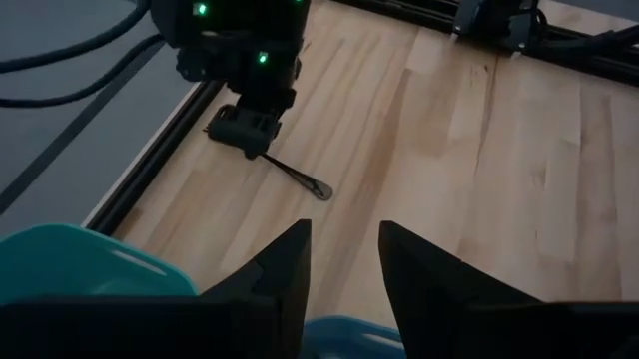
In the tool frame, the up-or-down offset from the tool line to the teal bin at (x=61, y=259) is 10.7 centimetres down.
